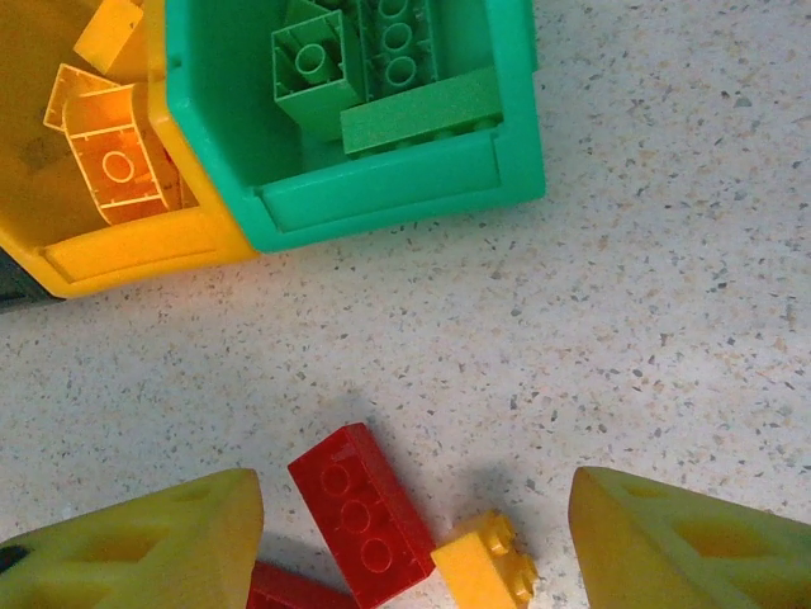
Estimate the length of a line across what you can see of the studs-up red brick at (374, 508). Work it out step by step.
Actual size: about 3.7 cm
Opposite edges: (323, 538), (405, 490)
Size in pixels = sqrt((405 - 323)^2 + (538 - 490)^2) = 95 px
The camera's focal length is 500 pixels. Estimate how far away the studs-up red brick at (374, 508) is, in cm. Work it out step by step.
Depth = focal length * actual size / size in pixels = 500 * 3.7 / 95 = 19.5 cm
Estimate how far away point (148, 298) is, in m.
0.270
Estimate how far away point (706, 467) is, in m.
0.174
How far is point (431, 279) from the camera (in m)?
0.217
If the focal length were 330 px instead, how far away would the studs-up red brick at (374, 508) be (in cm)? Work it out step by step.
Depth = focal length * actual size / size in pixels = 330 * 3.7 / 95 = 12.9 cm
